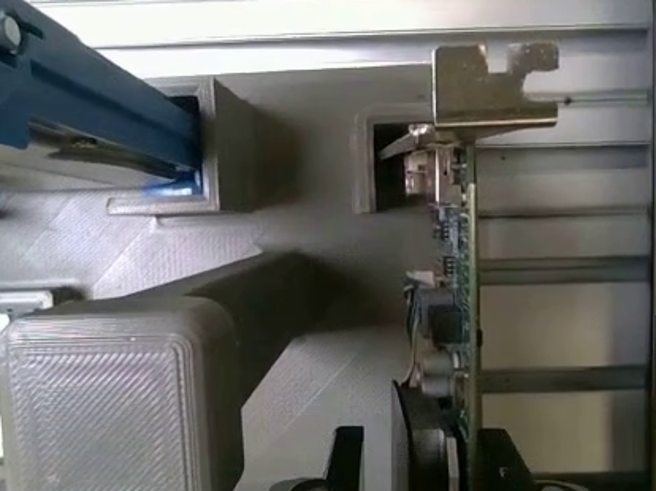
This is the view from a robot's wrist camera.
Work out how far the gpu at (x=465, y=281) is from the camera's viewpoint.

Approx. 13.7cm

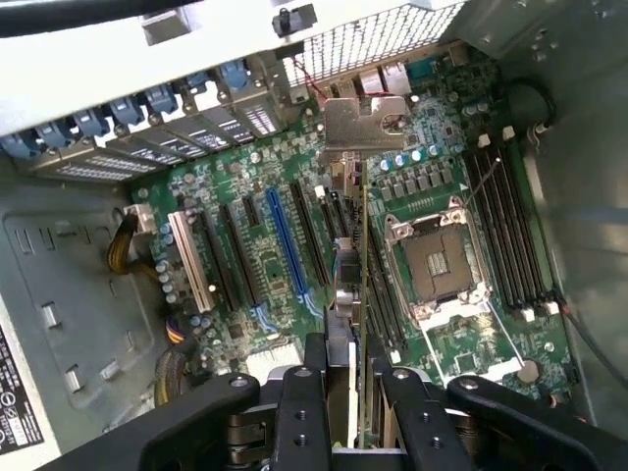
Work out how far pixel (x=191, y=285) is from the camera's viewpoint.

Approx. 31.8cm

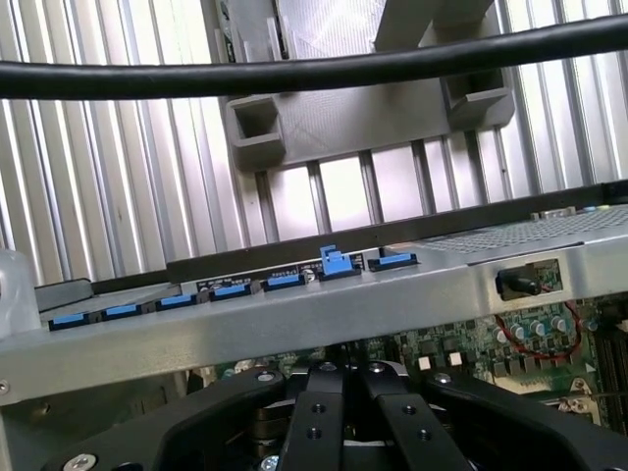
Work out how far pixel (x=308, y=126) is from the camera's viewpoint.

Approx. 28.2cm

